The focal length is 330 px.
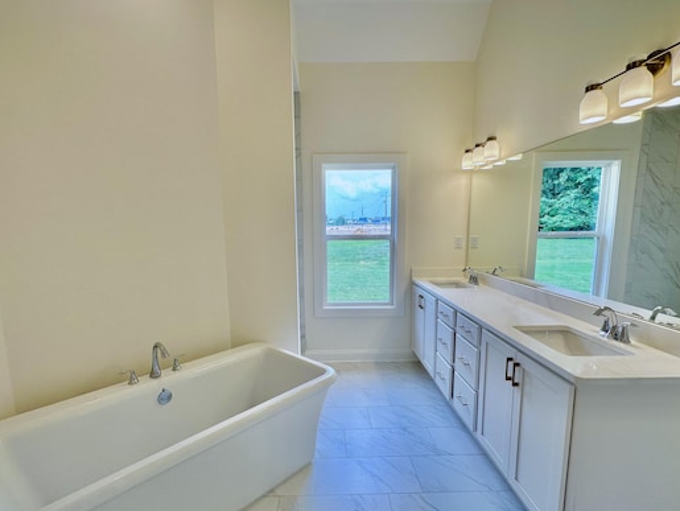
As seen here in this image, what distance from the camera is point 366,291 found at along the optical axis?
3.50 metres

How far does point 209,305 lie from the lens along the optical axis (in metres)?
2.16

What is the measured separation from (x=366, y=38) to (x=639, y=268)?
2.76 m

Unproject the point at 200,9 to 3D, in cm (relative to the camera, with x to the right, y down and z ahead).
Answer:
(-86, -148, 206)

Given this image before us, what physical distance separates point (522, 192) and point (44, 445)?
10.7ft

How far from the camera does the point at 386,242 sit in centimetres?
347

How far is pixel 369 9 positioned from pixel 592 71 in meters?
1.86

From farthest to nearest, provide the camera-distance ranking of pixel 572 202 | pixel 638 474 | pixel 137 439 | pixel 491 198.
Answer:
pixel 491 198, pixel 572 202, pixel 137 439, pixel 638 474

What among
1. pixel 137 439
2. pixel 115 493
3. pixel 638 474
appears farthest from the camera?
pixel 137 439

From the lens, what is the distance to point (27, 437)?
130 centimetres

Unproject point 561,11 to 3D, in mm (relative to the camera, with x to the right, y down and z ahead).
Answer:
(1357, -1496, 2198)

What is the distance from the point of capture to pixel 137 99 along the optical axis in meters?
1.84

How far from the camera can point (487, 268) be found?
10.3 feet

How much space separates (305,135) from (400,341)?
2306 millimetres

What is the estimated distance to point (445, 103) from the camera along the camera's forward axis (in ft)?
11.0

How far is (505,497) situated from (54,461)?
2.18 m

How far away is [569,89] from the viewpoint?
7.01 ft

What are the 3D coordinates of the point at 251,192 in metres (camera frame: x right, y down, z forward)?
(-0.60, -0.42, 2.22)

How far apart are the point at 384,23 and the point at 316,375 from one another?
9.84 ft

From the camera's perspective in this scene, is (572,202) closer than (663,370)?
No

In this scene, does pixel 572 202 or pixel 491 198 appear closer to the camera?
pixel 572 202

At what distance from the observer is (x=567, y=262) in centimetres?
219

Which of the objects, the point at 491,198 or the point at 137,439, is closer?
the point at 137,439
